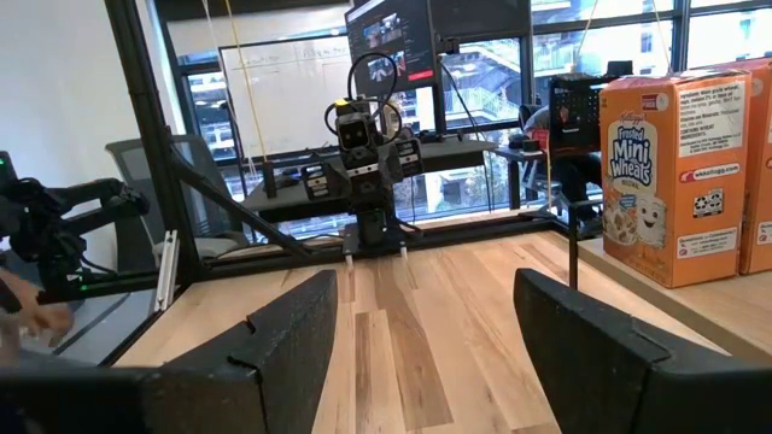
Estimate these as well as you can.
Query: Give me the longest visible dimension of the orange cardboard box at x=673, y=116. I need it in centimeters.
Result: around 12.1 cm
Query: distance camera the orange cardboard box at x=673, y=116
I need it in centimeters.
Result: around 20.8 cm
